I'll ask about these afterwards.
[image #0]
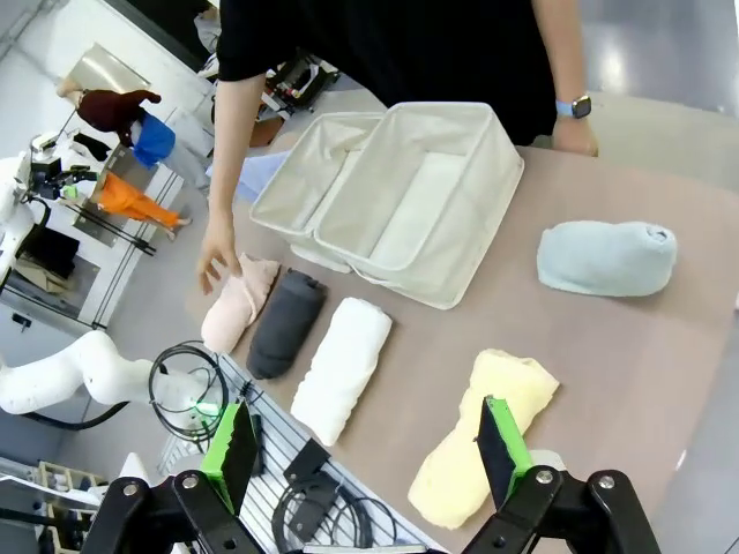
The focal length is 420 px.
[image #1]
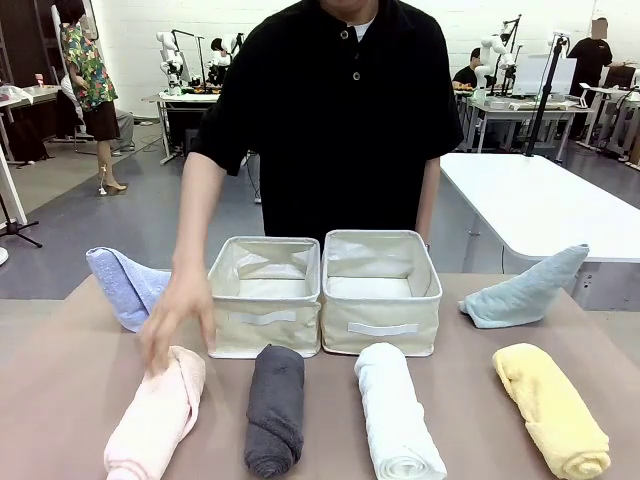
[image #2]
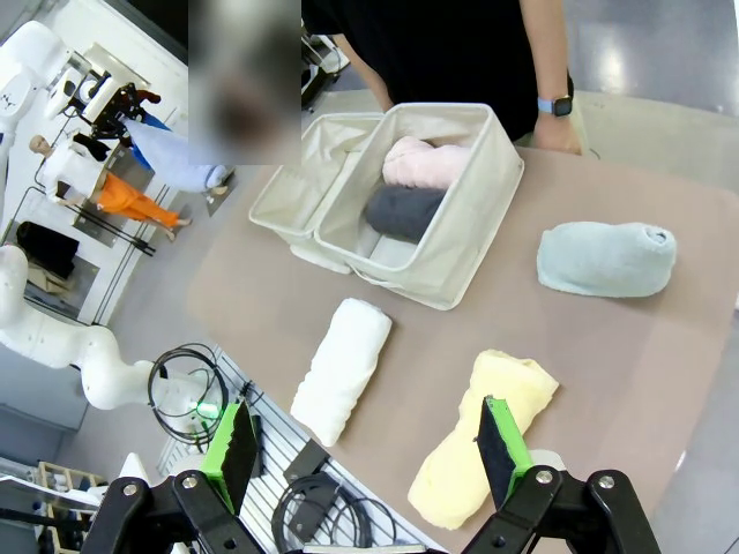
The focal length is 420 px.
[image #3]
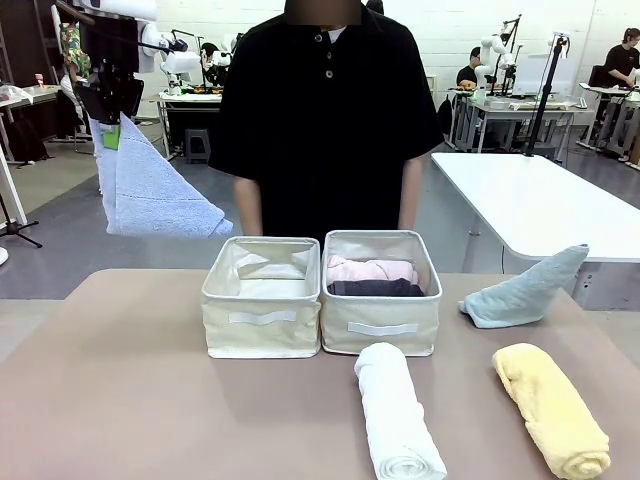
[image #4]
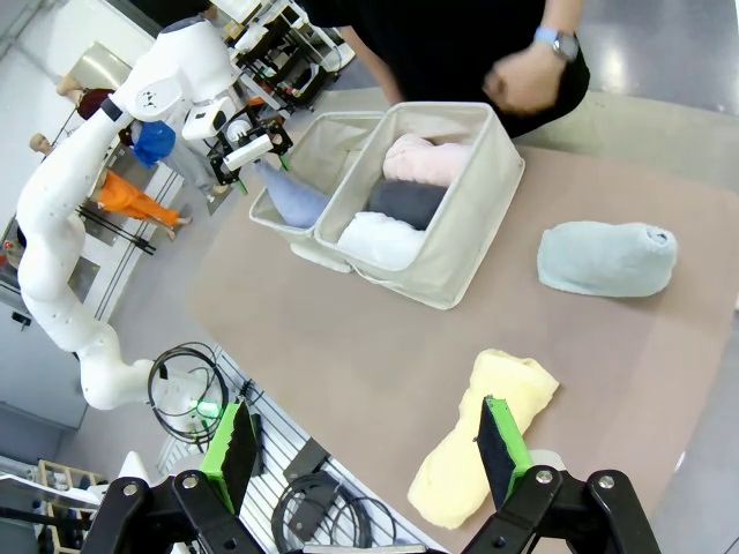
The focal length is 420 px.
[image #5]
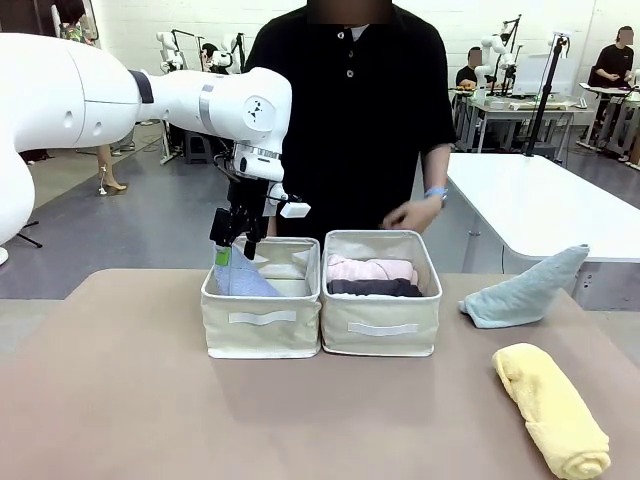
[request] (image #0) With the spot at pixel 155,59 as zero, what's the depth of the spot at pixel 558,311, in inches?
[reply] Something like -110.0 in.
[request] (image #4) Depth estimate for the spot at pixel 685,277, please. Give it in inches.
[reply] The depth is 16.7 in.
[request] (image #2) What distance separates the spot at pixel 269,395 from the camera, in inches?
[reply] It's 30.3 in away.
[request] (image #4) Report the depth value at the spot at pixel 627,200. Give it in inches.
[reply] Somewhere near 20.0 in.
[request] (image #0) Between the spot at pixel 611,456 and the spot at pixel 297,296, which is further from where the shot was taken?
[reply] The spot at pixel 297,296 is deeper.
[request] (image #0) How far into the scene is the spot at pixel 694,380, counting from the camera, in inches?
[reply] That's 14.8 in.
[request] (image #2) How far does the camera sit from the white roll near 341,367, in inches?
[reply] I'd estimate 24.0 in.
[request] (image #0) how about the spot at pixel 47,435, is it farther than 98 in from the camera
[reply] yep
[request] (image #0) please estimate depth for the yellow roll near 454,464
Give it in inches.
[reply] 17.7 in.
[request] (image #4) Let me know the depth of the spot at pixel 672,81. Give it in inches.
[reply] Roughly 55.5 in.
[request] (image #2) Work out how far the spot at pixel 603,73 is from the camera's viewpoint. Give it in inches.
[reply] 65.4 in or so.
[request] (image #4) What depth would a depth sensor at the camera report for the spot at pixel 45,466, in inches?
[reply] That's 102.7 in.
